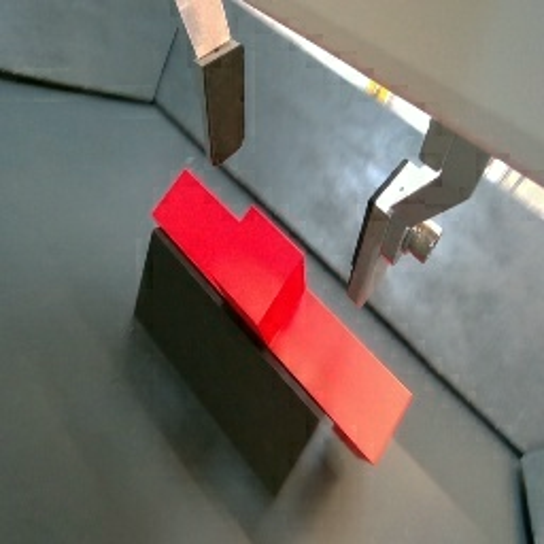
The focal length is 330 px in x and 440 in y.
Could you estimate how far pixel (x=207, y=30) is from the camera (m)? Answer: roughly 0.133 m
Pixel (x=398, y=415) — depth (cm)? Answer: roughly 15.0 cm
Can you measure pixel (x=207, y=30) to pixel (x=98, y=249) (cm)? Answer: roughly 15.3 cm
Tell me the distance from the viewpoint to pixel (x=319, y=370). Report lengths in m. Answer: roughly 0.159 m
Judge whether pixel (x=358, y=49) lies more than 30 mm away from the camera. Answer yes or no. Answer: yes
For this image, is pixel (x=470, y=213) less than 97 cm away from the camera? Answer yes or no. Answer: yes
